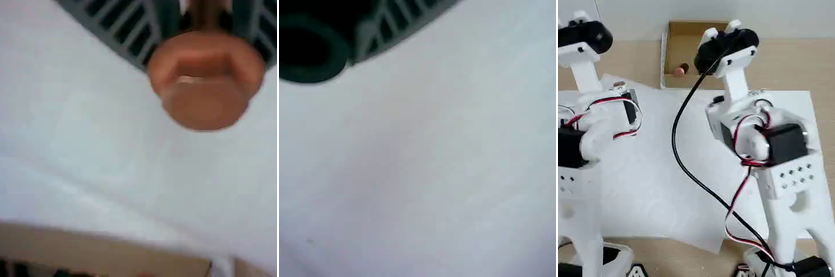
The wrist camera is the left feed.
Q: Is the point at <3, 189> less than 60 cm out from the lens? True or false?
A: True.
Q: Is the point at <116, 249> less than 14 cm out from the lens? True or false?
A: False.
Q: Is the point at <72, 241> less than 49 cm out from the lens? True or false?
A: True.
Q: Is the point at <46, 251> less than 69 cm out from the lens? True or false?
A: True.
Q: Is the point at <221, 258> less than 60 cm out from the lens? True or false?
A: True.
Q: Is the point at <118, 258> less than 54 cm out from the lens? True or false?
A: True.
